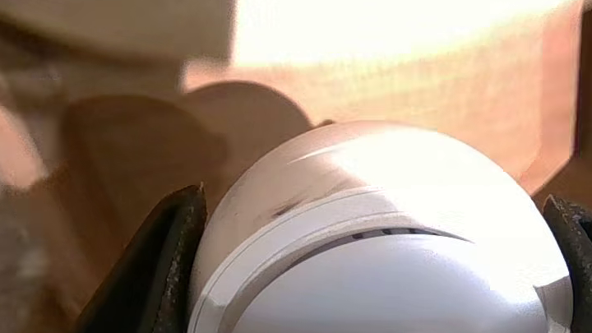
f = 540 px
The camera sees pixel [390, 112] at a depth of 26.5 centimetres.
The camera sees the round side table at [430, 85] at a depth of 26.5 centimetres.
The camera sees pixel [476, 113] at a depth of 27.5 centimetres.
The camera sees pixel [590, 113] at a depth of 28.1 centimetres.
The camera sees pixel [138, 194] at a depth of 25.5 centimetres.
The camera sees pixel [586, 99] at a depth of 28.2 centimetres.
